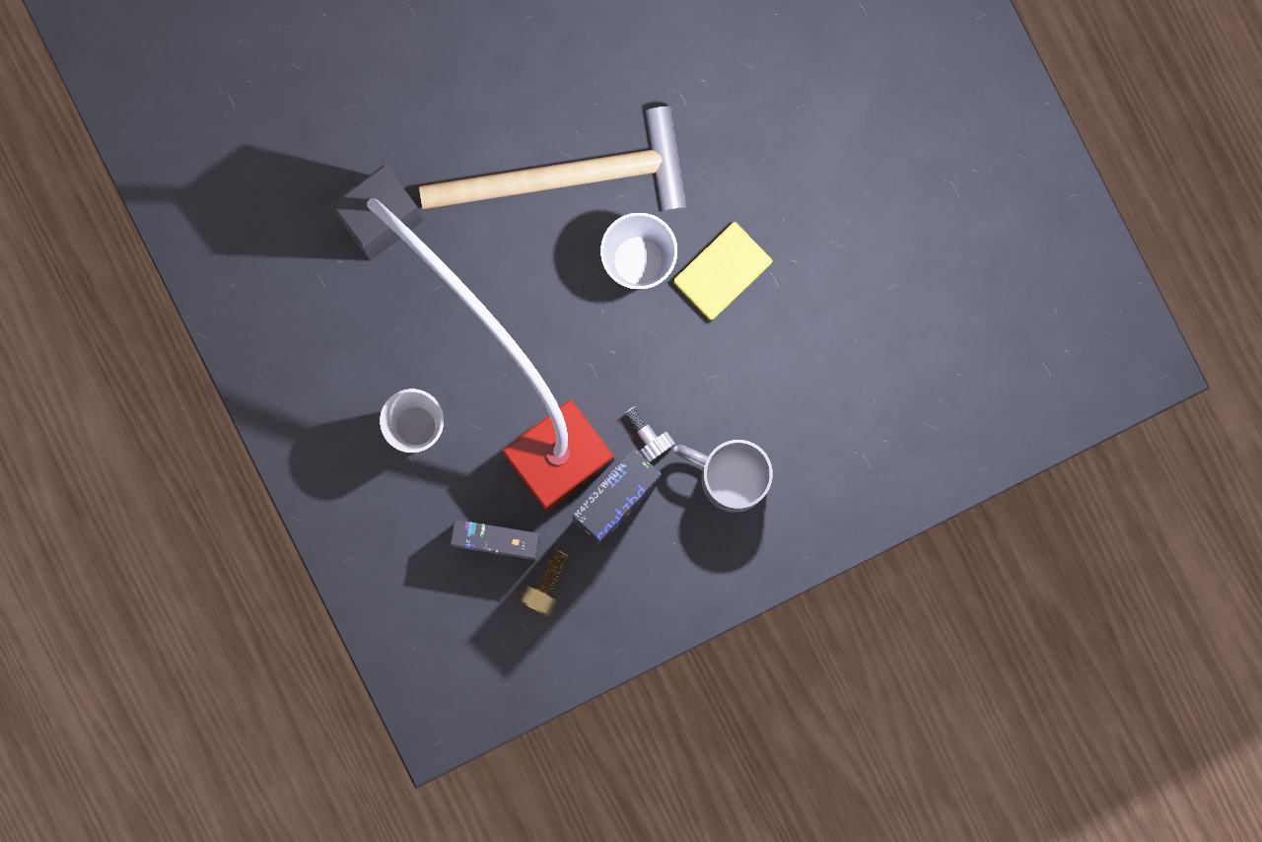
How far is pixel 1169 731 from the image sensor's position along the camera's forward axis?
540.2cm

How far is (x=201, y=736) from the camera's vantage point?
17.693ft

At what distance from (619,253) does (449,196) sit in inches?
7.60

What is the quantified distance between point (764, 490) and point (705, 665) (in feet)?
2.796

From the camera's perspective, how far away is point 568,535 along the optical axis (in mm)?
4656

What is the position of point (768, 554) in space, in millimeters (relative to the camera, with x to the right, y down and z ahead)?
(147, 143, 4656)

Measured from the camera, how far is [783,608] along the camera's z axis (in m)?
5.407

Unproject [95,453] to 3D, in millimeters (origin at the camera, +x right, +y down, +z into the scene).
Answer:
(-667, 40, 5412)

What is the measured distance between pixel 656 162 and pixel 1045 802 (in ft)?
3.810

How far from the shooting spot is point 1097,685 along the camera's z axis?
540.4cm

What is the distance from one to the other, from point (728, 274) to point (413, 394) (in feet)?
1.189

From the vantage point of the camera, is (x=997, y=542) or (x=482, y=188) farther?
(x=997, y=542)

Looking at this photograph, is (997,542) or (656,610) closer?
(656,610)

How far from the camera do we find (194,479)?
5.411 m

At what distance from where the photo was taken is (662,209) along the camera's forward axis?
4.661m

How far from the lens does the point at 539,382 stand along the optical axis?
175.41 inches

